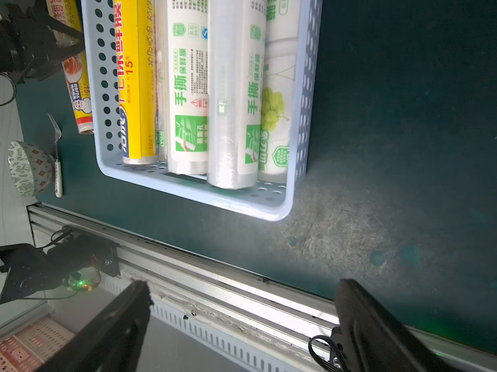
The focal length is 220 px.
Only counting the approach direction, the white roll at [237, 5] is forward of the fingertip plane by 135 millimetres.
Laterally, the white roll at [237, 5] lies away from the gripper tips by 5 millimetres left.
The up/down move of the end effector in its own frame that lines it up with the white roll at [237, 5] is 117 millimetres up.
